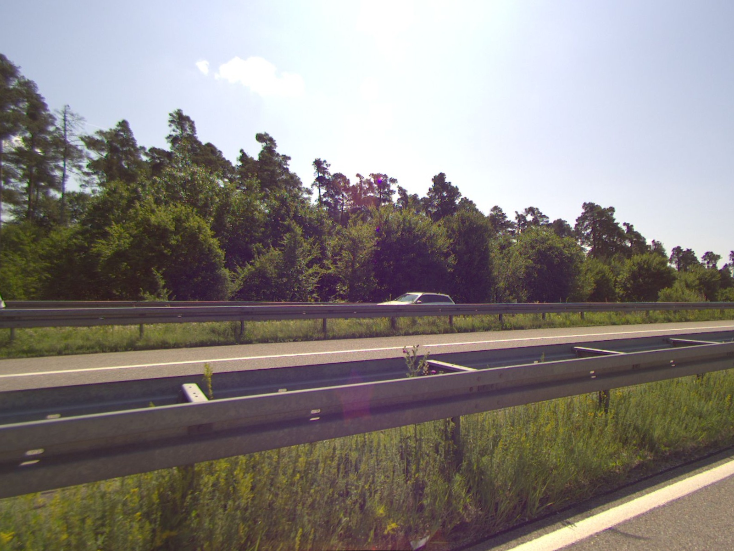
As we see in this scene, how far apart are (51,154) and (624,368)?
61715 mm

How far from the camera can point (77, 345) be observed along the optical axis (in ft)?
26.0

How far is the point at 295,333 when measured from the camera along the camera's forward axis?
32.9 ft

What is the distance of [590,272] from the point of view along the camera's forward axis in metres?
53.4

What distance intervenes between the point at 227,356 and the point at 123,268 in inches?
650

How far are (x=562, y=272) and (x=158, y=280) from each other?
37.7 m

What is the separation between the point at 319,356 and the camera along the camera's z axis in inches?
314

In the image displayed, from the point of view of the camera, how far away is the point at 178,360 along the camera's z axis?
23.5 feet

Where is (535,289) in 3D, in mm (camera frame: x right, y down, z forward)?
(16522, 1280, 43988)

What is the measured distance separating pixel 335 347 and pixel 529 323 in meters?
7.39

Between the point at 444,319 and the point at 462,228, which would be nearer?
the point at 444,319

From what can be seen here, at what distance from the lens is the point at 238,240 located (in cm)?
3151

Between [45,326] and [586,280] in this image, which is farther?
[586,280]

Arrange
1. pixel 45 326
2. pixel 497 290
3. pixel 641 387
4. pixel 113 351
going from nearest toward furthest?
pixel 641 387, pixel 113 351, pixel 45 326, pixel 497 290

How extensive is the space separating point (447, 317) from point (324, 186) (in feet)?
148

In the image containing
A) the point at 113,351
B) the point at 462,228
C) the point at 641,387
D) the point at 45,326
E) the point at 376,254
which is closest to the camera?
the point at 641,387

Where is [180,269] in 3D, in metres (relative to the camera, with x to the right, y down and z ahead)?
(-9.29, -0.30, 22.64)

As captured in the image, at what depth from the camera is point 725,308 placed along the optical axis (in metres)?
21.6

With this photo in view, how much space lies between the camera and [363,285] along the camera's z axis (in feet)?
97.3

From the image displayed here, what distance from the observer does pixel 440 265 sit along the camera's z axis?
3287 cm

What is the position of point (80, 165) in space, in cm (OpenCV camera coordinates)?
(-3432, -1273, 5498)

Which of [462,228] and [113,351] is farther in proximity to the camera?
[462,228]

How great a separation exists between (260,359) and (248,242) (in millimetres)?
25852
